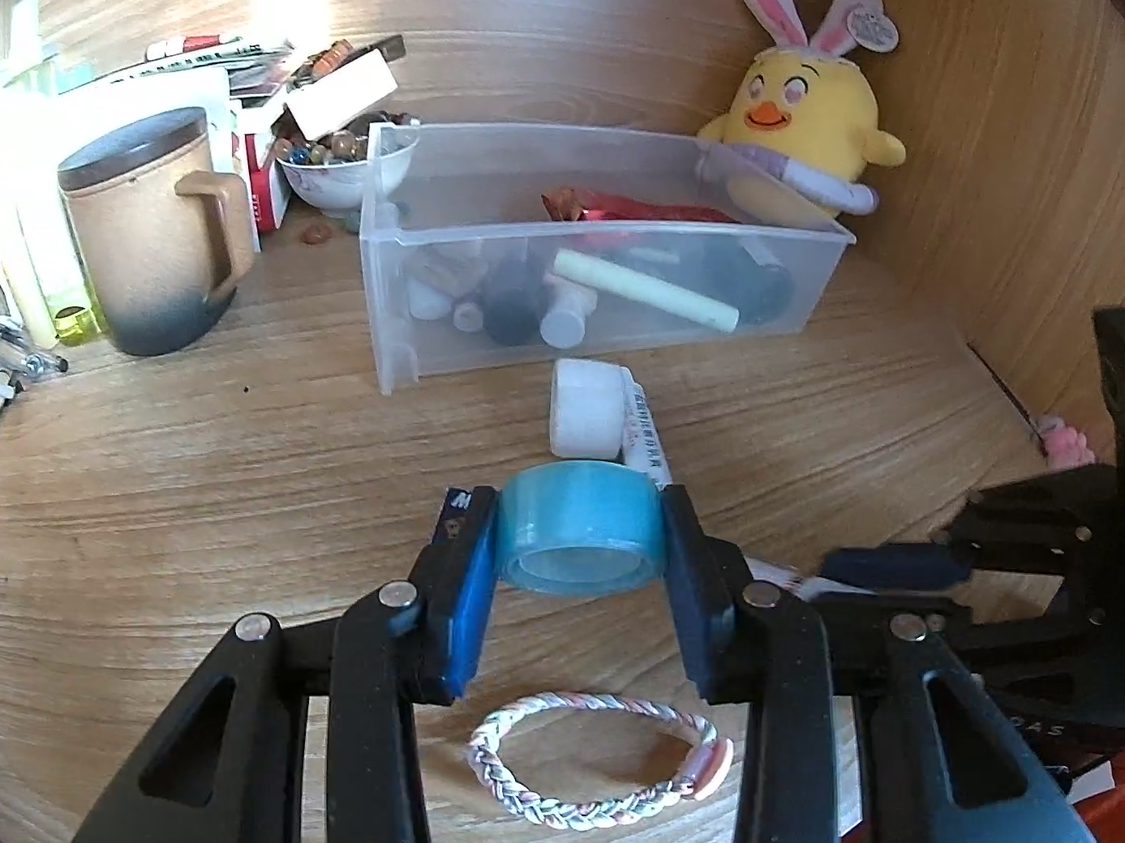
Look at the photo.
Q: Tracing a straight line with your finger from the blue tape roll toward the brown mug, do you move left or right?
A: left
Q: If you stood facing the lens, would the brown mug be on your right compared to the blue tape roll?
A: yes
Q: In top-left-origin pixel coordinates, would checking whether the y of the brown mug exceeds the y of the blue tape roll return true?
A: no
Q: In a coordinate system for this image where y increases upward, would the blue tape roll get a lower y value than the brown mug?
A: yes
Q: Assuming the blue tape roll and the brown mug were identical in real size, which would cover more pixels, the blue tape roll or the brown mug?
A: the blue tape roll
